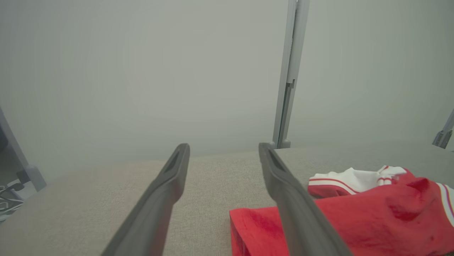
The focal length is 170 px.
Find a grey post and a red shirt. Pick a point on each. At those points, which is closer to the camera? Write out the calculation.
Grey post: at (289, 71), depth ≈ 66.5 cm
Red shirt: at (372, 220), depth ≈ 18.4 cm
Comparison: 18.4 < 66.5
Closer to the camera: red shirt
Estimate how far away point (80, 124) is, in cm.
60.3
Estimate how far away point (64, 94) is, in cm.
55.4
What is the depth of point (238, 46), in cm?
59.1
